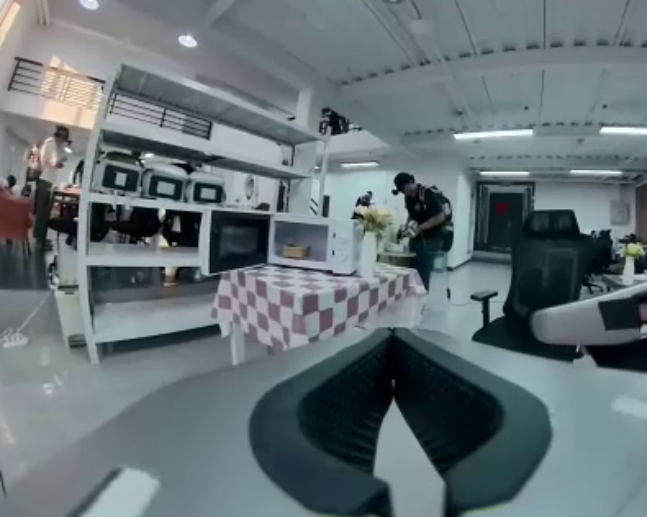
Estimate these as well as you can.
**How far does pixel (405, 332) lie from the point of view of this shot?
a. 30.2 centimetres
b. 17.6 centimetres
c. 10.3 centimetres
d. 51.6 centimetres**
c. 10.3 centimetres

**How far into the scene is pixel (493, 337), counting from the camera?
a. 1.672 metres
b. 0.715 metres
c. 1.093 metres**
c. 1.093 metres

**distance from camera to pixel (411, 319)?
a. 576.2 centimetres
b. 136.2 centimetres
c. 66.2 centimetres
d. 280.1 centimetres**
b. 136.2 centimetres

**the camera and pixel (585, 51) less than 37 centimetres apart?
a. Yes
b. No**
b. No

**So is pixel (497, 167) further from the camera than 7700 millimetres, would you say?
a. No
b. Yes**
a. No

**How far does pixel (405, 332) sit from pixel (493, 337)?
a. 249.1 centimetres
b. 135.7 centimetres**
b. 135.7 centimetres

